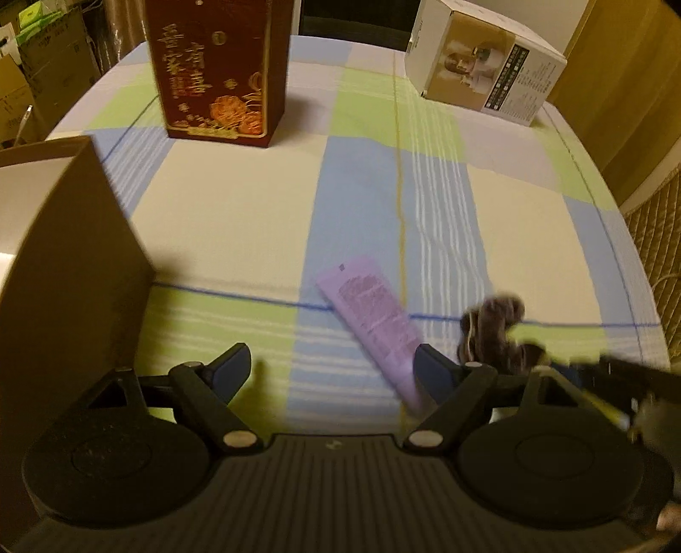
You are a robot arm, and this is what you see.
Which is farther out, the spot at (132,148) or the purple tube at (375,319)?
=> the spot at (132,148)
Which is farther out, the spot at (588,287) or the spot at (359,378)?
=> the spot at (588,287)
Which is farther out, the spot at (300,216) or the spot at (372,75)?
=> the spot at (372,75)
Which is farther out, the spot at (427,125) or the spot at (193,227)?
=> the spot at (427,125)
